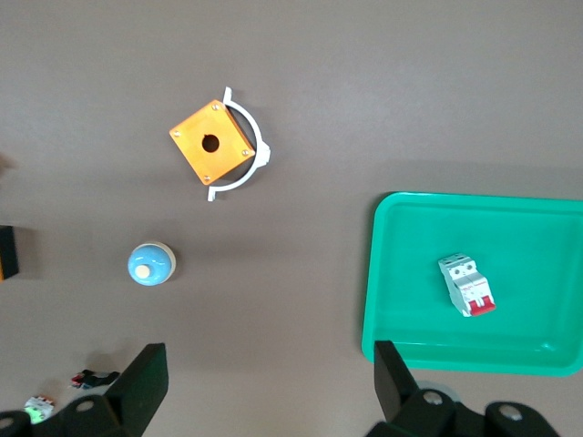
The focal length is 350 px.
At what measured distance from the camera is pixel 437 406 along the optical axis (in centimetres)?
9.9

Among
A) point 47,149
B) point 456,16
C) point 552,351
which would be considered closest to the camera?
point 456,16

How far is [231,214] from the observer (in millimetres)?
509

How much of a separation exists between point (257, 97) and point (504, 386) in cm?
58.4

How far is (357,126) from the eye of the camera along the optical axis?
1.566 ft

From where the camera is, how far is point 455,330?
0.538m

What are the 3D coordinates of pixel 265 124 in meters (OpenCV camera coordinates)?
(-0.038, -0.130, 0.480)

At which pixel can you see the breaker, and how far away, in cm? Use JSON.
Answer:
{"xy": [467, 284], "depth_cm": 45.4}

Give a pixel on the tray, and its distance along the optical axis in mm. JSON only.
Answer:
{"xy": [383, 273], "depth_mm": 522}

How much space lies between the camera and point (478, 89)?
462 mm

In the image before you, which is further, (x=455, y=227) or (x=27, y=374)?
(x=27, y=374)

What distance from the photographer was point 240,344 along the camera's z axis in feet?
1.820

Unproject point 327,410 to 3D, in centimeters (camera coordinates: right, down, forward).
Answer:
(5.6, 31.4, 57.7)

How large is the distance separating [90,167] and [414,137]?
456 mm

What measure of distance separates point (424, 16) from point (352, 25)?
0.092 metres

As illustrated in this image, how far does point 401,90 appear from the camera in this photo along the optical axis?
18.34 inches

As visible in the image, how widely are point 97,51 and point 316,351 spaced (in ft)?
1.745

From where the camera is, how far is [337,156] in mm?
487

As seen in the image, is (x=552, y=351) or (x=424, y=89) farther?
(x=552, y=351)
